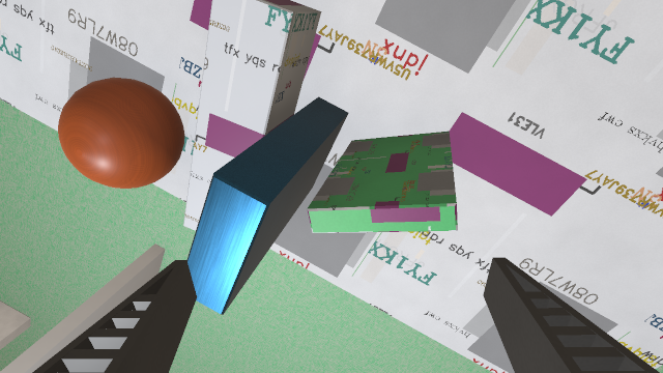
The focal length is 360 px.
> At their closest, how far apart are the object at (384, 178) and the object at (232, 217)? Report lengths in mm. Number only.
9
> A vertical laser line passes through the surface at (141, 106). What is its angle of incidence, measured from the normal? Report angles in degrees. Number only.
75
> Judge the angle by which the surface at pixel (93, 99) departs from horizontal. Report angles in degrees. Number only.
51
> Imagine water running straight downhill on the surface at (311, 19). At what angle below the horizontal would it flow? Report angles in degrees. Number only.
90
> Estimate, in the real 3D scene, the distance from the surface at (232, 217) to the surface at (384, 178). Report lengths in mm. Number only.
73
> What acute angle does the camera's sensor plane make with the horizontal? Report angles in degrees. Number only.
29
